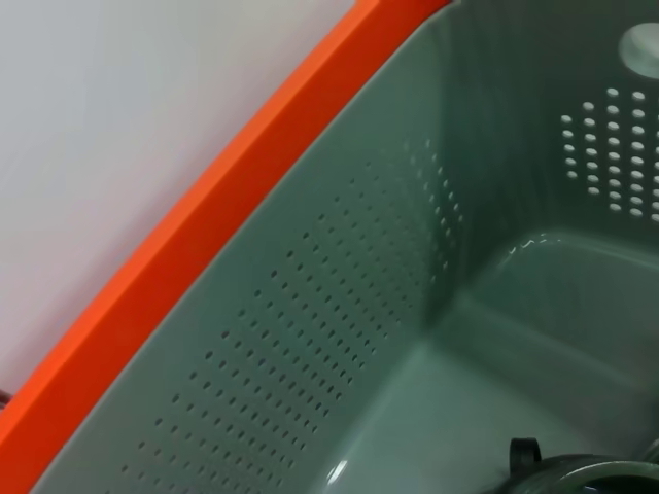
Please report the distance between the lens and the surface at (474, 177). I need it in centimetres. Roughly is fine. Digits only. 31
Estimate the camera's range to the surface at (604, 422). I need it in centimetres. Roughly is fine. Digits only. 31
Which is nearer to us in this shot, the surface at (92, 165) or the surface at (263, 388)? surface at (92, 165)
How far away from the viewer does the surface at (647, 113) sit in centimetres? Roughly is fine. Digits only. 25
Could you estimate how far the surface at (113, 423) is from the camera in centimetres? Roughly is fine. Digits only. 22
How much is the distance from the surface at (263, 388) to the surface at (647, 113) in centimetres? Roughly is fine. Digits only. 20
What's the camera's distance to the surface at (640, 196) in centimetres? Roughly is fine. Digits only. 30
What's the straight distance from the surface at (113, 423) over to the surface at (474, 177) in centimetres? Roughly is fine. Digits only. 20
